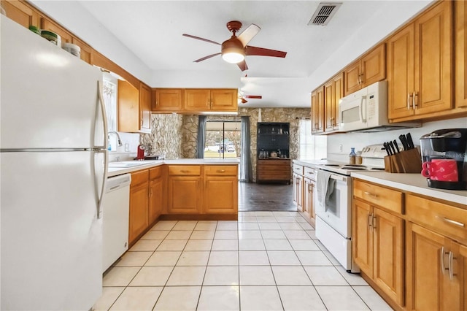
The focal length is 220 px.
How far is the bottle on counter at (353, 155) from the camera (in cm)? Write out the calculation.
Edges: (352, 147), (352, 164)
Real size ~ 23.0 cm
Apparent size = 164 - 147 = 17 px
Distance = focal length * real size / apparent size = 220 * 23.0 / 17 = 297.6 cm
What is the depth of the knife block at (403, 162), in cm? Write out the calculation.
Edges: (384, 160), (421, 160)
Real size ~ 31.2 cm
Apparent size = 421 - 384 = 37 px
Distance = focal length * real size / apparent size = 220 * 31.2 / 37 = 185.5 cm
